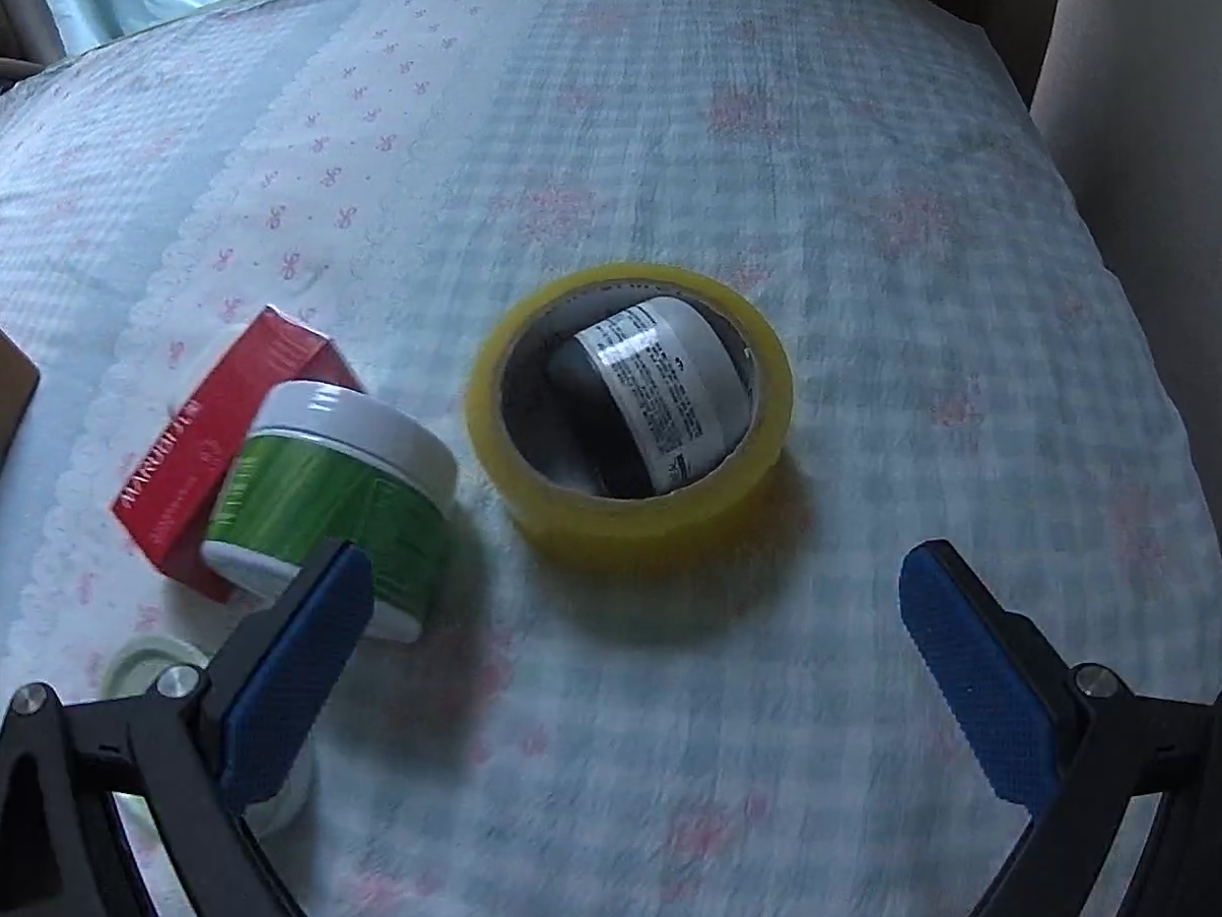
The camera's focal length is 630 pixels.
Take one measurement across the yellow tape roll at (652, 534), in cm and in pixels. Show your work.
Physical size ≈ 9.4 cm
Edge pixels: (473, 372), (777, 459)
Size in pixels = √((777 − 473)² + (459 − 372)²) = 316 px
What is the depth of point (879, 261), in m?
0.253
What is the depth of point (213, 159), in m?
0.339
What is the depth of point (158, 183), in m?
0.334
